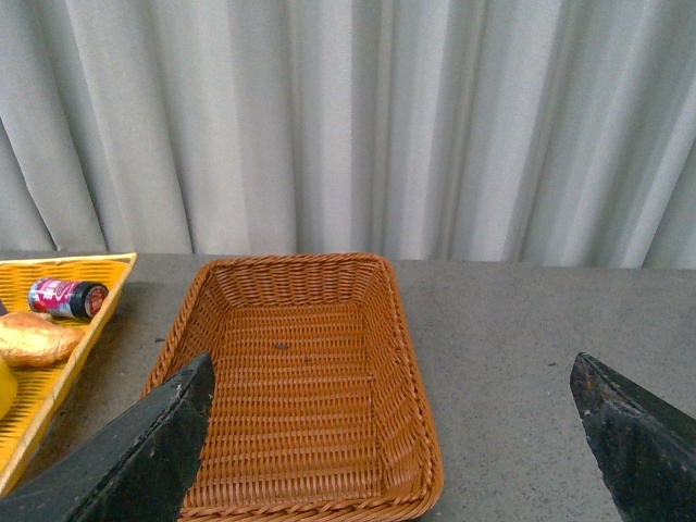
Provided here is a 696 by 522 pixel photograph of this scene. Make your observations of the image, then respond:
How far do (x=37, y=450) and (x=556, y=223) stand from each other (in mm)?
738

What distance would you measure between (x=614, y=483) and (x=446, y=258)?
69.3 cm

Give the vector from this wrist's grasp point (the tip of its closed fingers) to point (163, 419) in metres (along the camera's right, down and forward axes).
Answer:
(-0.041, 0.005, -0.022)

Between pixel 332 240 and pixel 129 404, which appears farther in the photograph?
pixel 332 240

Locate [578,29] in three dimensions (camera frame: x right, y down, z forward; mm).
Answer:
(303, -312, 566)

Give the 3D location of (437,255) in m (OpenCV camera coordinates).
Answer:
(0.154, -0.020, 0.750)

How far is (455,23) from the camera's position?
1.798ft

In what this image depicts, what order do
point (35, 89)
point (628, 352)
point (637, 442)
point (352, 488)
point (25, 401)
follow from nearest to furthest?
point (637, 442) → point (352, 488) → point (25, 401) → point (628, 352) → point (35, 89)

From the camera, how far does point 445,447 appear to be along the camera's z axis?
0.406 metres

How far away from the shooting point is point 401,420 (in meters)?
0.386

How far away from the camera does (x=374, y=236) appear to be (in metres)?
0.742

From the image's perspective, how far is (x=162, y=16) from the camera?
0.551 meters

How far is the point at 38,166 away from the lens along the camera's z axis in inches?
24.53

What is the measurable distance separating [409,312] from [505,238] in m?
0.225

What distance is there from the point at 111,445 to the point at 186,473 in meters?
0.022

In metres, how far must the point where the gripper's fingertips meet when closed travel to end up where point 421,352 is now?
0.439

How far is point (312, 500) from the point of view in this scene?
0.352 m

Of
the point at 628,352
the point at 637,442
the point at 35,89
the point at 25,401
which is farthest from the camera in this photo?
the point at 35,89

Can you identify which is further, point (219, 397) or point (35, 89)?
point (35, 89)

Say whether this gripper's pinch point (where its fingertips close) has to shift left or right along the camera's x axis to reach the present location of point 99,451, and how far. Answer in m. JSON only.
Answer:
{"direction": "left", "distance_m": 0.048}

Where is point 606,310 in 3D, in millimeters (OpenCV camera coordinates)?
(363, 62, 606)

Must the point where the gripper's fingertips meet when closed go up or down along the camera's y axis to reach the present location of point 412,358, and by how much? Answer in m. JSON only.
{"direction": "down", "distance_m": 0.067}

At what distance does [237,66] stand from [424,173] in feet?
0.980

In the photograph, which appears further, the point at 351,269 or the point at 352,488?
the point at 351,269

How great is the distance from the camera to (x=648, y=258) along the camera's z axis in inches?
27.99

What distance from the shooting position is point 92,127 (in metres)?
0.619

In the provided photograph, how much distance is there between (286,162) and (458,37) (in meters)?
0.289
